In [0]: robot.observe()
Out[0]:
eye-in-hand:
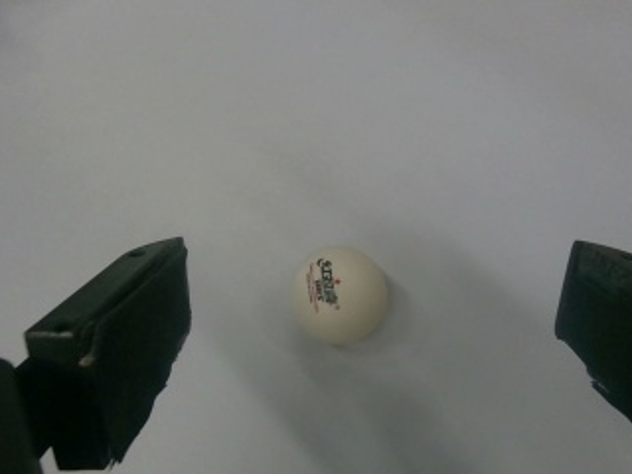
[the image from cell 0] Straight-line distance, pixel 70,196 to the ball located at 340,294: 16.6 cm.
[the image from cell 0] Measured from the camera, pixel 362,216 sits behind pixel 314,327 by 5.4 cm.
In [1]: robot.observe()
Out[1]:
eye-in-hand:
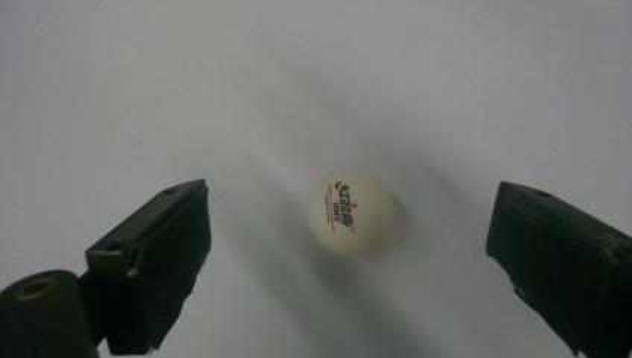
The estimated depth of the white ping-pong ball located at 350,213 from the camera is 13.2 cm.
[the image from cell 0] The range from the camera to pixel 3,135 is 25.7 cm.
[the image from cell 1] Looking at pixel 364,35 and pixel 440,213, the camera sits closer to pixel 440,213.
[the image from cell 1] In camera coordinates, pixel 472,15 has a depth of 21.1 cm.
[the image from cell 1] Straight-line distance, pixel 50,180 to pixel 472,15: 27.6 cm.
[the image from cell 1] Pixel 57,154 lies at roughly 18.4 cm from the camera.
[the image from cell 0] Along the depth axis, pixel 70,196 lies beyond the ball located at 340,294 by 7.5 cm.
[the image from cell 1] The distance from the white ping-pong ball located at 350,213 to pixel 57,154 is 17.3 cm.
